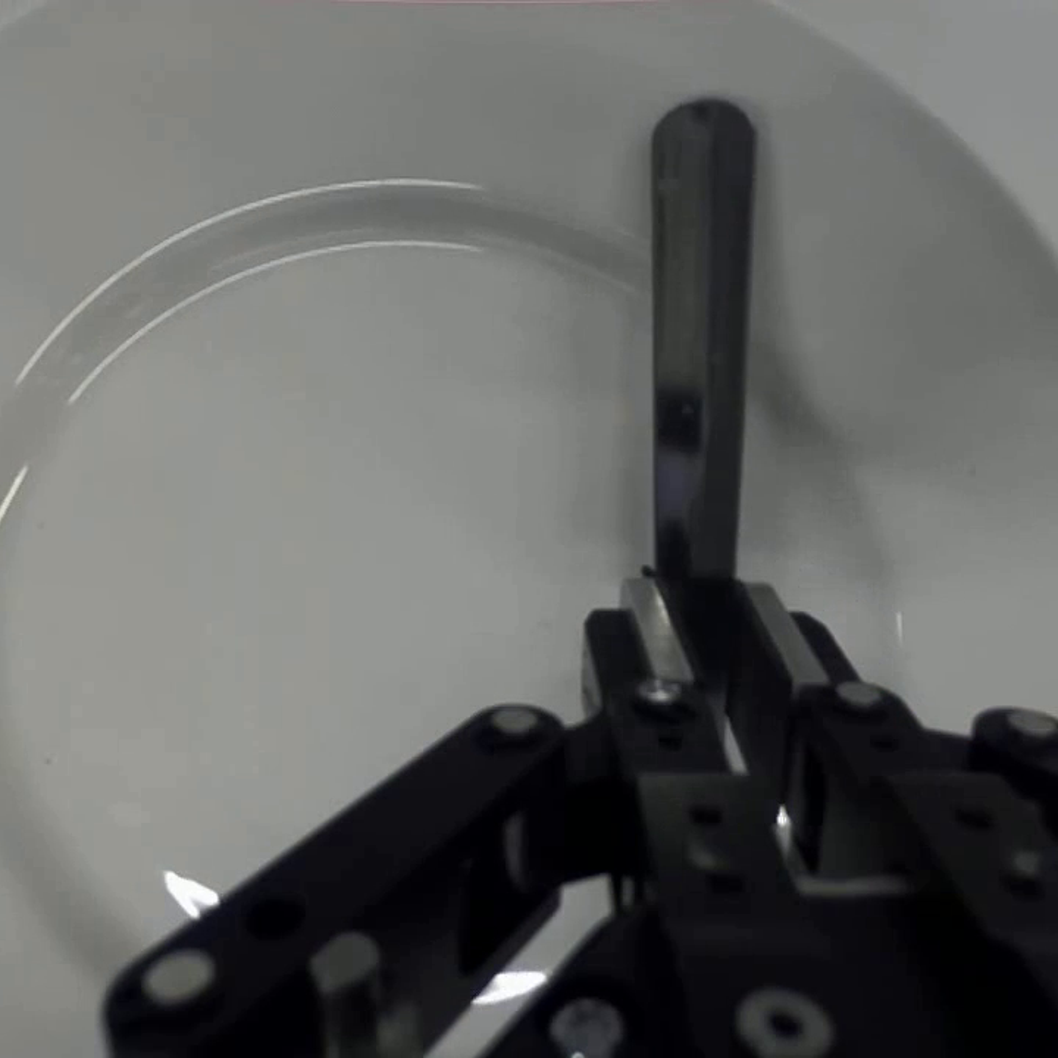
**Question:** Report the depth value at the white plate at [341, 516]. In centimetres, please. No need to be exact. Return JSON.
**Answer:** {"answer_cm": 19}

**Question:** how far is it the fork at [703, 324] to the white plate at [341, 516]
In centimetres, please. No need to be exact. Return JSON.
**Answer:** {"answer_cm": 8}

**Question:** Determine whether the fork at [703, 324] is wider than 4 centimeters. Return JSON.
**Answer:** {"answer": false}

**Question:** Give an estimate of the overall length of the fork at [703, 324]. In centimetres, please. No need to be exact. Return JSON.
**Answer:** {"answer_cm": 8}

